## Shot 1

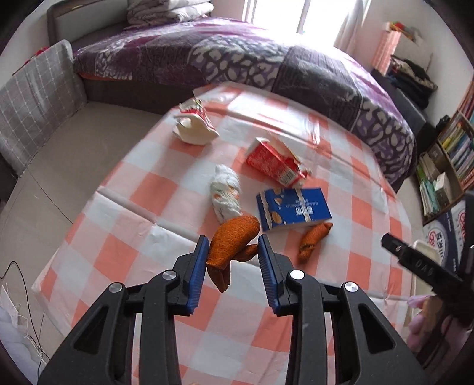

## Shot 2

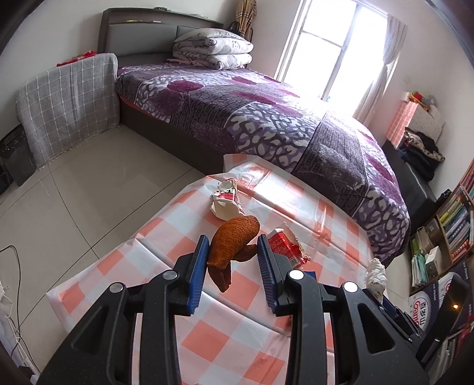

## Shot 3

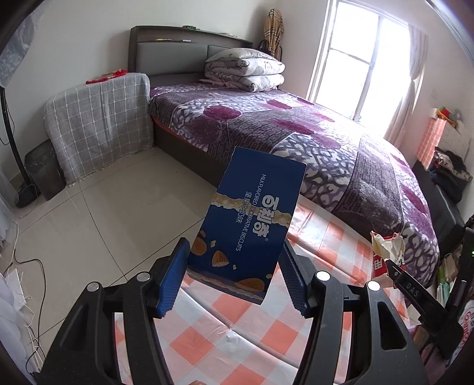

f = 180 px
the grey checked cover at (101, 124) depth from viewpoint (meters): 0.764
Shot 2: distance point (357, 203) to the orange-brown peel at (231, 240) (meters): 0.574
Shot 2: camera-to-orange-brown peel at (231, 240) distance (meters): 0.114
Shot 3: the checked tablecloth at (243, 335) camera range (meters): 0.252
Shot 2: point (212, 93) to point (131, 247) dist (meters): 0.686
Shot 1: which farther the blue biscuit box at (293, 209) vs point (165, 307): blue biscuit box at (293, 209)
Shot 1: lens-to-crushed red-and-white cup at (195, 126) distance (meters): 0.276
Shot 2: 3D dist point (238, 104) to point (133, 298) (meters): 0.722
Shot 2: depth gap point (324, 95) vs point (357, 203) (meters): 1.498
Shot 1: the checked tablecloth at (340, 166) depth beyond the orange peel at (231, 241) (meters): 0.207
